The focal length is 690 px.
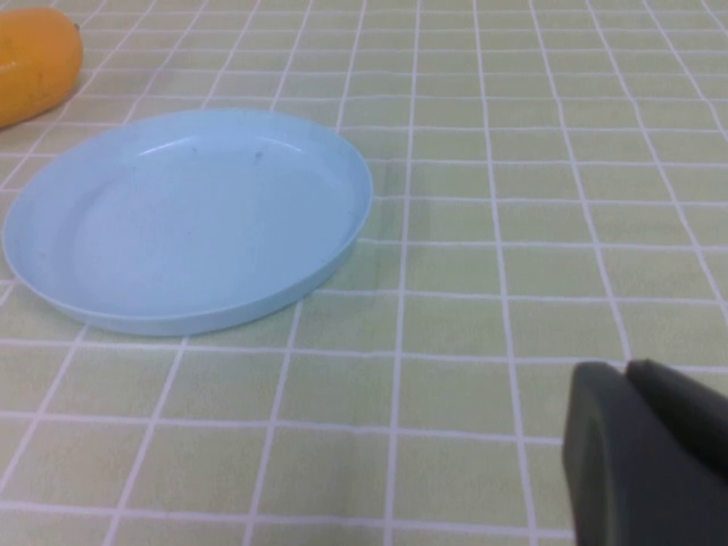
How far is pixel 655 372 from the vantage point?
0.111 meters

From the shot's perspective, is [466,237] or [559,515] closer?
[559,515]

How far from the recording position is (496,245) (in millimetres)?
376

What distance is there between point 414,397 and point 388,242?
0.364 feet

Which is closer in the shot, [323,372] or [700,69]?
[323,372]

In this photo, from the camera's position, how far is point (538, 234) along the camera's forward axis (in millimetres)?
381

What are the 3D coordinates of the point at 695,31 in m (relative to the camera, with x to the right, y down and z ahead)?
(0.288, -0.222, 0.600)

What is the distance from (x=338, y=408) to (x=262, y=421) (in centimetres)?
3.2

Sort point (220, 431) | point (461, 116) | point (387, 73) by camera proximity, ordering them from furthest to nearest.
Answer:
point (387, 73) → point (461, 116) → point (220, 431)

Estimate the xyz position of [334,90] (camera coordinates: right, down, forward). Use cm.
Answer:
(-2.1, -15.3, 53.6)

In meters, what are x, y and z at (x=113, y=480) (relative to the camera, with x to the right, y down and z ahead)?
(-0.096, 0.075, 0.270)

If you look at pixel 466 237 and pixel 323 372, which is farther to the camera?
pixel 466 237

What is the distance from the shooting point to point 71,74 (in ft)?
1.662

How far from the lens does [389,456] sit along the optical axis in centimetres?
27.3

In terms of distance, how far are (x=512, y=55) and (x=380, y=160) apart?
19.9 cm

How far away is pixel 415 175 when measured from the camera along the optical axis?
1.420 feet

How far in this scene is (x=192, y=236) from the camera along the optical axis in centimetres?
38.6

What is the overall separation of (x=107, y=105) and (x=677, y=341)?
0.432 m

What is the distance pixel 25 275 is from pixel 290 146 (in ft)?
0.587

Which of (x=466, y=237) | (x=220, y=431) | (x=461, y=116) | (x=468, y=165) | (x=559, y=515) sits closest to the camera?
(x=559, y=515)

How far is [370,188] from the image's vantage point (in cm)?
38.5

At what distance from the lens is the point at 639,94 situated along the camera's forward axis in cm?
50.8

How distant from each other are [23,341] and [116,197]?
0.117m
